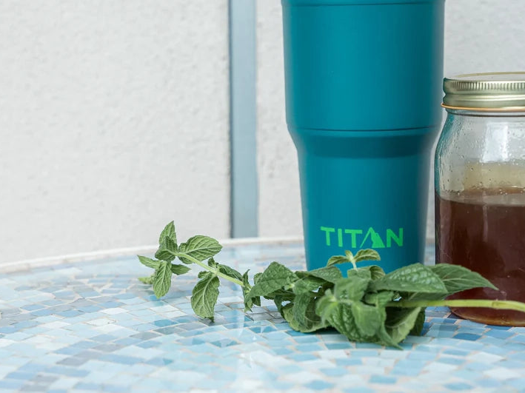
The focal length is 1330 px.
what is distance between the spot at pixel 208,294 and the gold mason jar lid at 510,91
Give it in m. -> 0.198 m
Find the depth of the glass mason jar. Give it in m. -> 0.713 m
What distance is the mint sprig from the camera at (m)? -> 0.675 m
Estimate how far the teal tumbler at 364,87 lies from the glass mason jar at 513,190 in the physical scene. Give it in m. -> 0.105 m
